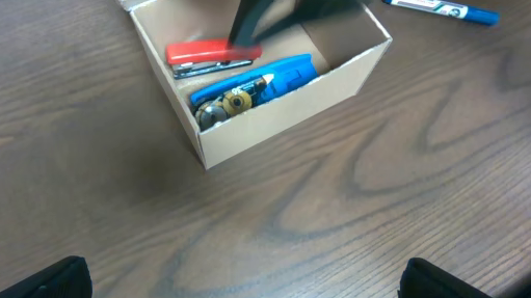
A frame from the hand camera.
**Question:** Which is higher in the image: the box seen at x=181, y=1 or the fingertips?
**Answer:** the box seen at x=181, y=1

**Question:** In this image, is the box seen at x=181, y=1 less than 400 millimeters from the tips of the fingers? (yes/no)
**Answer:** yes

